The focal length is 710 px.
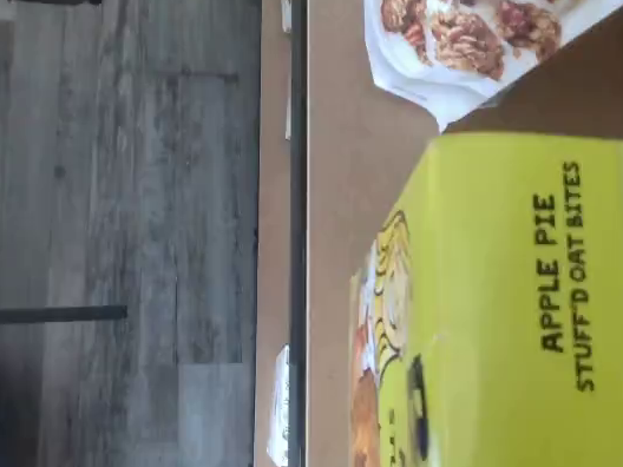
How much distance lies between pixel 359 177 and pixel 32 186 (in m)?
0.82

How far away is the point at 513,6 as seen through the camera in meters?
0.22

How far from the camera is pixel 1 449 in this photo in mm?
916

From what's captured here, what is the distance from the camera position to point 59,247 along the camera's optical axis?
98.7 centimetres

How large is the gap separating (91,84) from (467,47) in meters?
0.90

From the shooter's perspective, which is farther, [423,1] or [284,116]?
[284,116]

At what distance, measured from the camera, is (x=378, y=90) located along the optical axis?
0.973 feet

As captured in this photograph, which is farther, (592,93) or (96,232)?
(96,232)

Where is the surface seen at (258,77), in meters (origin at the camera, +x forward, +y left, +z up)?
(1.081, 0.078, 0.233)

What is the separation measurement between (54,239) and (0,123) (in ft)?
0.60

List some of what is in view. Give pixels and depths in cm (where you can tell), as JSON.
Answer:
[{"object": "tan shelf board", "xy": [361, 143], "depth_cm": 29.0}, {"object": "green box", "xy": [526, 343]}]

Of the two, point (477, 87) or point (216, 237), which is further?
point (216, 237)

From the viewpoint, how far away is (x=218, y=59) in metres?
1.08

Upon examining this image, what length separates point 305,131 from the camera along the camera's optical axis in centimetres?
29.8

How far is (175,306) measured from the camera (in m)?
0.98

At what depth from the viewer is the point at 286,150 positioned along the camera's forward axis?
38.63 inches

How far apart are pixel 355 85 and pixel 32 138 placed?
2.733ft

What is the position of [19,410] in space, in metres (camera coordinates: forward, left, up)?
(0.930, 0.373, -0.228)
